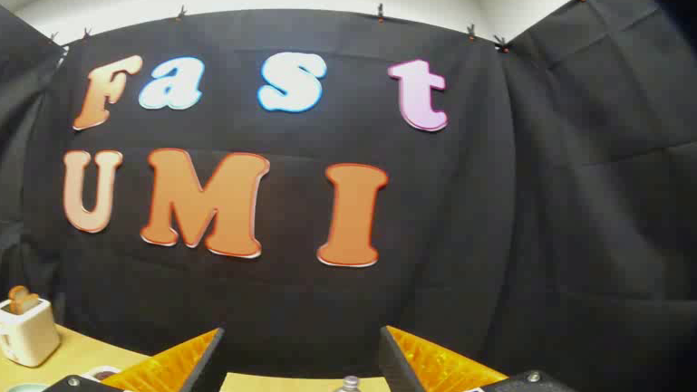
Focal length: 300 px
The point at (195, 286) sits 0.726 m from the camera.
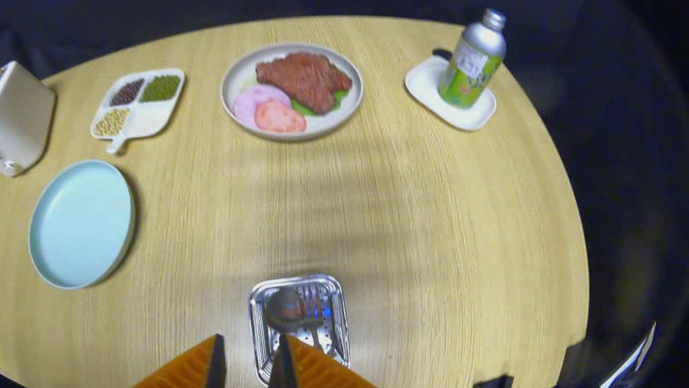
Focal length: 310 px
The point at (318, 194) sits 0.362 m from the camera.
